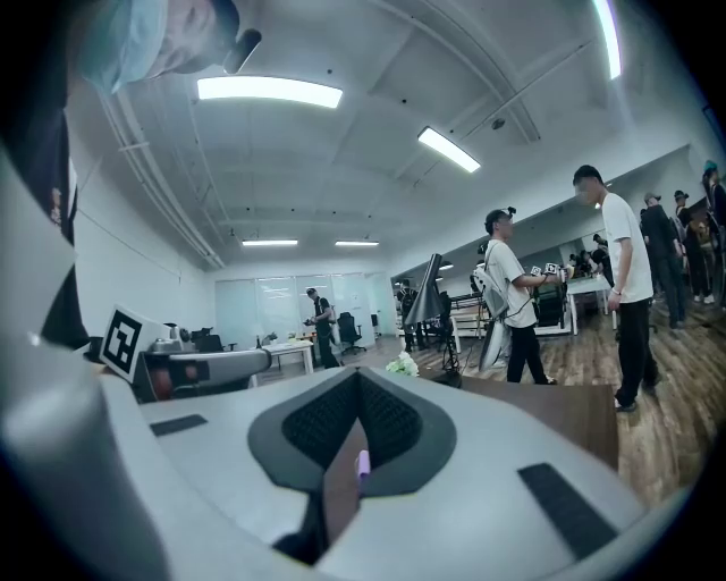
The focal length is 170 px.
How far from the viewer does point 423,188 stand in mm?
3625

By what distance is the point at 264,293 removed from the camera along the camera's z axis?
4130mm

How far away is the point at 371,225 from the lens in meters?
4.871

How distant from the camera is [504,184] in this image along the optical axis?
247.3 cm

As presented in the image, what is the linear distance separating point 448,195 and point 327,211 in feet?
10.042

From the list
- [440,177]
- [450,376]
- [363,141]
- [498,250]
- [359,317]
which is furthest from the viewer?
[359,317]

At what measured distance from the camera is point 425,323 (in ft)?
12.511

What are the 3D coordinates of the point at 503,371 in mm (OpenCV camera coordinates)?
(1736, 1049, 1658)

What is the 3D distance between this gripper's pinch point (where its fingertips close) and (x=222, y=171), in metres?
3.756

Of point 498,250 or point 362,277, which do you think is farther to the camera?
point 362,277

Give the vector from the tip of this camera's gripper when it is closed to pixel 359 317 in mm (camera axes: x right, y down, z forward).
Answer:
(-134, 827, 4918)

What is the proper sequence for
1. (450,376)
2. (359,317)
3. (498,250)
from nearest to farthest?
1. (450,376)
2. (498,250)
3. (359,317)

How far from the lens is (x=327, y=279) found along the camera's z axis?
4914mm

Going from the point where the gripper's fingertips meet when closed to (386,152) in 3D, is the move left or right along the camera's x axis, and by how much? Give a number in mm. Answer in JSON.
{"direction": "right", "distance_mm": 406}

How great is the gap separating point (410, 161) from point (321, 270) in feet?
11.642

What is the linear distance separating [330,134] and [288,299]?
12.472ft

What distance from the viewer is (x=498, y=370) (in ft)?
5.644

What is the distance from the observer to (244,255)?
13.357ft

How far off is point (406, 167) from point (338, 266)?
3.235 meters

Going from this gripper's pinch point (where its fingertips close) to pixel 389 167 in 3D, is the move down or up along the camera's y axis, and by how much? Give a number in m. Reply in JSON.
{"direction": "up", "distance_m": 2.415}

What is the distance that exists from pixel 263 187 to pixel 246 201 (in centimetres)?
58.8

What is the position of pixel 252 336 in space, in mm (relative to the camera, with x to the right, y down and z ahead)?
(-2784, 1224, 3759)

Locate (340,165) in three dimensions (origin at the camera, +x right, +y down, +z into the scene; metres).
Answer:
(-0.418, -2.239, 2.725)

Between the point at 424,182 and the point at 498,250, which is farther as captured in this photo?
the point at 424,182

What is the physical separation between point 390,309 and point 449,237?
9.044ft

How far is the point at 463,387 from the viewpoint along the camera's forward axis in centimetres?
51.9

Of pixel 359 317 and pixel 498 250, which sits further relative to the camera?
pixel 359 317
